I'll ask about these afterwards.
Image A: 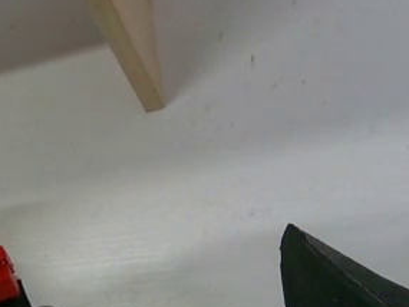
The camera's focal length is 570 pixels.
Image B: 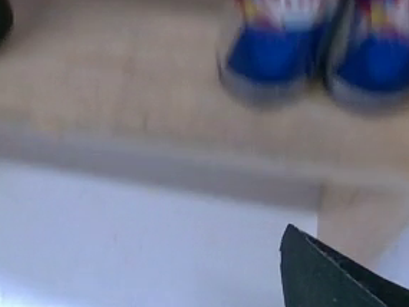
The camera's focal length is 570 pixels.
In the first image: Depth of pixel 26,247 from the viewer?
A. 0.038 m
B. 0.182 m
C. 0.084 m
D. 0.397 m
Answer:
D
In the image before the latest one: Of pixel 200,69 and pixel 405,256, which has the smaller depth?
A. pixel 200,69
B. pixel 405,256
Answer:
B
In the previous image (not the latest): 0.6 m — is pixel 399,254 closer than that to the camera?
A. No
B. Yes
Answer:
B
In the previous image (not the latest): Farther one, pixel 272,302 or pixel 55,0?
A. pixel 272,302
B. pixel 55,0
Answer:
B
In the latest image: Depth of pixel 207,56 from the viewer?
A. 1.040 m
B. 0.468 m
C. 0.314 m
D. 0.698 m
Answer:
C
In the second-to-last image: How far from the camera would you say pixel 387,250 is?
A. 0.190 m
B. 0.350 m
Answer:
B
